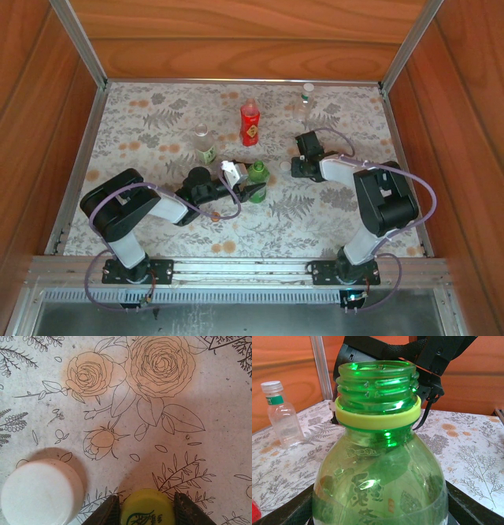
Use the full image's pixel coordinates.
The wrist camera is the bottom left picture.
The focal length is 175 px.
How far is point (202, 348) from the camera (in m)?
0.098
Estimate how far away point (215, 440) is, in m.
0.097
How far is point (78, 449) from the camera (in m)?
0.099
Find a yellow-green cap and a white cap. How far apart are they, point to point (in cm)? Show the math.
Yellow-green cap: at (147, 518), depth: about 8.4 cm
White cap: at (40, 497), depth: about 8.9 cm
Gap in the image plane: about 5.5 cm
Depth gap = 8.9 - 8.4 = 0.5 cm
Total distance = sqrt(gap in the image plane^2 + depth gap^2) = sqrt(5.5^2 + 0.5^2) = 5.5 cm
